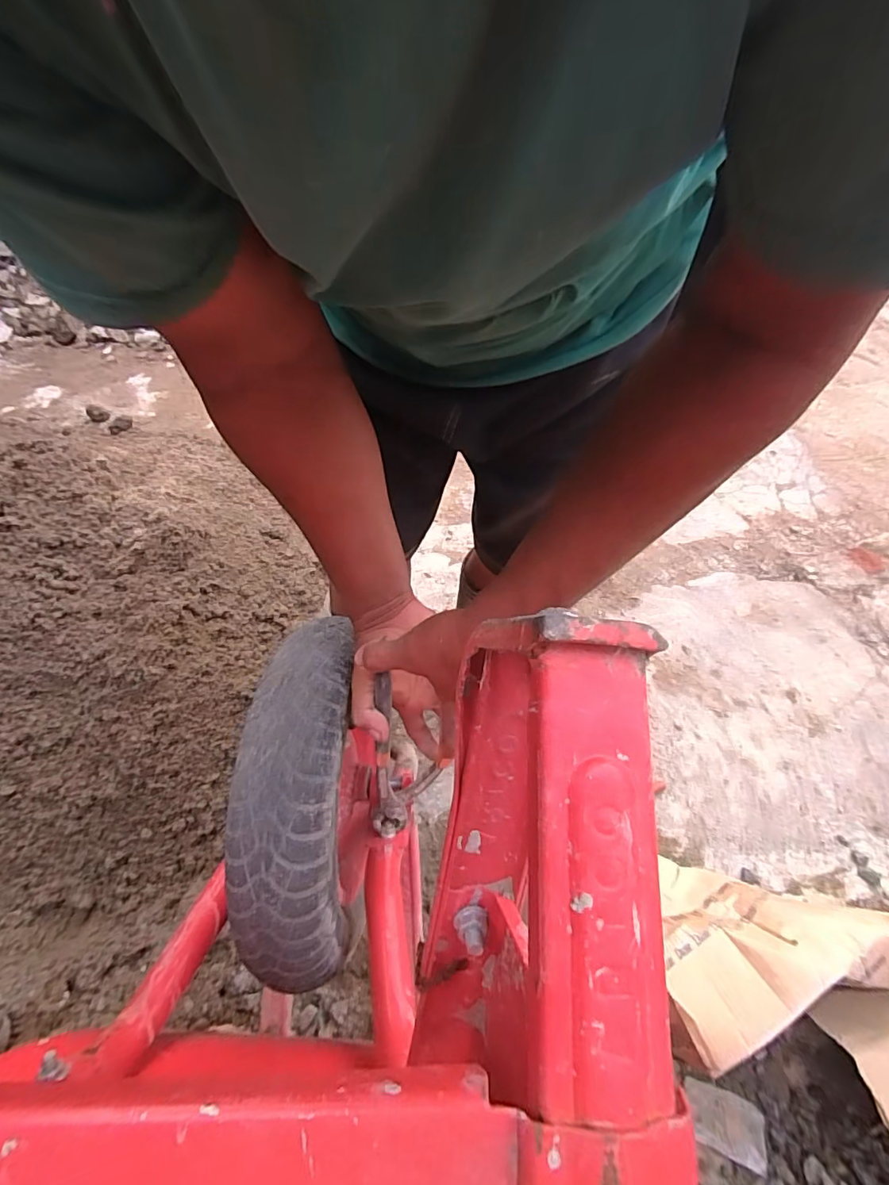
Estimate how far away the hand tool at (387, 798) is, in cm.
45.2
